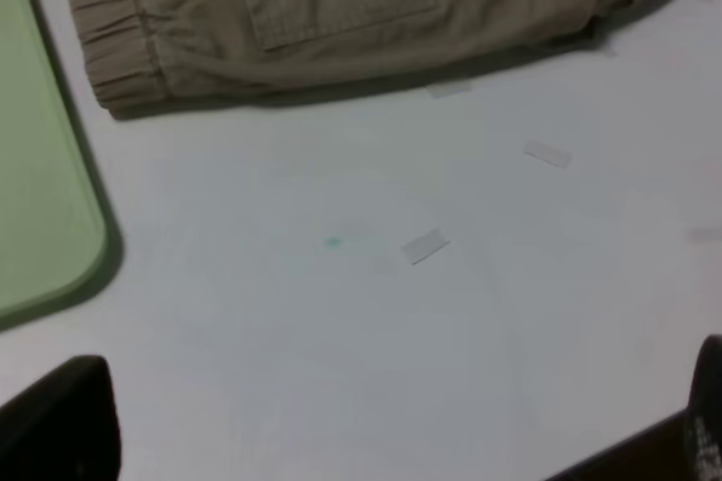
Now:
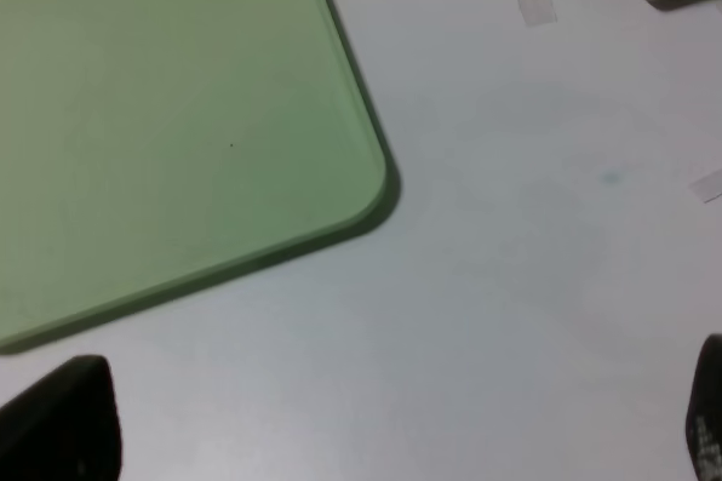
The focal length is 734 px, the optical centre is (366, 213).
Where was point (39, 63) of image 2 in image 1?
out of view
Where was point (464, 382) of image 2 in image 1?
[181, 458]
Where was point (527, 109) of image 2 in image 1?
[256, 175]
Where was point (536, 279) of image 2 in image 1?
[258, 344]
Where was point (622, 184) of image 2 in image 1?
[341, 249]
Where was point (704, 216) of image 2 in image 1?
[412, 277]
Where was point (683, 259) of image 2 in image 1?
[394, 319]
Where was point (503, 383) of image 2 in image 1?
[221, 455]
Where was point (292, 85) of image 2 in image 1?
[3, 143]
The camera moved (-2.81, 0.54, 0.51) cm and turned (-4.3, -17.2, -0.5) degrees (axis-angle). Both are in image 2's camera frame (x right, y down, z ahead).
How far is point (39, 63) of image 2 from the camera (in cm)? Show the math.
Same point in image 1: out of view, so can't triangulate
Depth by eye: about 52.2 cm
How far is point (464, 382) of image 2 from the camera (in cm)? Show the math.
Same point in image 1: (181, 458)
Lens distortion: small
With the camera's turn undone = (181, 458) rotated by (4.3, 17.2, 0.5) degrees = (405, 391)
Disparity in x = 405 - 464 = -59 px
Pixels from centre = 405 - 366 = 39 px
Depth = (focal length * move right - pixels from centre * move ahead) / disparity = (734 * (-2.81) - 39 * 0.51) / (-59) = (-2062.54 - 19.89) / (-59) = -2082.43 / (-59) = 35.3 cm
